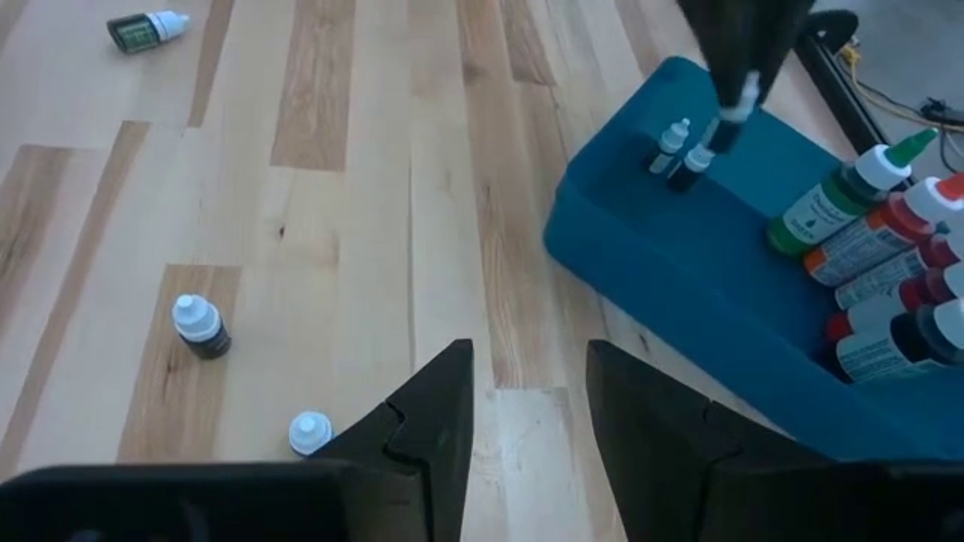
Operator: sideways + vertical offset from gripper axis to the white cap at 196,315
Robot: 0.136 m to the left, then 0.036 m down
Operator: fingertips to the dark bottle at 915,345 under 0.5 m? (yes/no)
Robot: yes
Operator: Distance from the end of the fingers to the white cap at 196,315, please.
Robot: 0.172 m
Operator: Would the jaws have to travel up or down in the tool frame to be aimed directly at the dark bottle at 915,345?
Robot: down
